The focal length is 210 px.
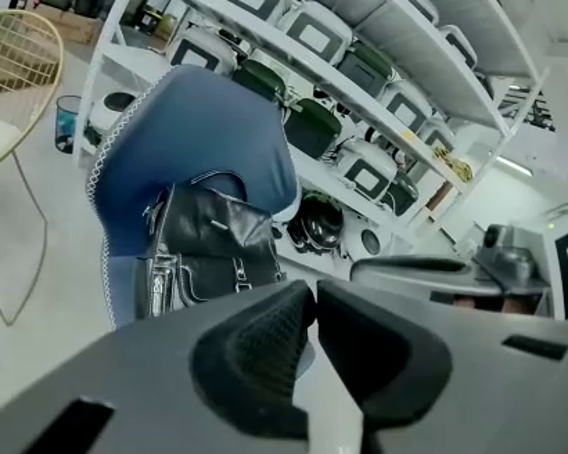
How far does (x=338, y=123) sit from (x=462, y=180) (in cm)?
80.9

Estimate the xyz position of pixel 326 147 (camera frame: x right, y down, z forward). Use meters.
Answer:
(0.217, -0.409, 1.007)

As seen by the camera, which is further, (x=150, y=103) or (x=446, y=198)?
(x=446, y=198)

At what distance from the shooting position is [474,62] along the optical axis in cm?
62.1

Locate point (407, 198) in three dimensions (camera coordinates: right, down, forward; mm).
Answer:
(779, -155, 1177)

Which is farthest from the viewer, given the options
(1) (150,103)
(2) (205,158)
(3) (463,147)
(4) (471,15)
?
(3) (463,147)

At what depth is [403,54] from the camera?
0.84m

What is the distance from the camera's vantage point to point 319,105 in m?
0.92

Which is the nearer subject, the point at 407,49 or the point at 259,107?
the point at 259,107

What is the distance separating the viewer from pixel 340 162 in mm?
1028

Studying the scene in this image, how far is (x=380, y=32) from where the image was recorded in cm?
76.1

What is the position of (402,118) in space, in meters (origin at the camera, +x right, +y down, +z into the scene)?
(0.643, -0.571, 0.918)

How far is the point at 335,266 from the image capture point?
1301mm

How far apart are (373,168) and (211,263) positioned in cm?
95.9

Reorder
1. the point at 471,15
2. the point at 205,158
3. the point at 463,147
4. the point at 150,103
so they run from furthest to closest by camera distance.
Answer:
the point at 463,147 → the point at 471,15 → the point at 205,158 → the point at 150,103

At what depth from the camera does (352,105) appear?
111.1 centimetres

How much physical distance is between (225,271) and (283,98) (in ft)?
3.10

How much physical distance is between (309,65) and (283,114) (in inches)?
13.49

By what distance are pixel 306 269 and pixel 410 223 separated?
2.575 feet

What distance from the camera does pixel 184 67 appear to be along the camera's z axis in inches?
10.52

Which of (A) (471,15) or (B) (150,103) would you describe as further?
(A) (471,15)

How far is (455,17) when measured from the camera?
0.55m

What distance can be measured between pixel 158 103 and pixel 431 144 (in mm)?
1374
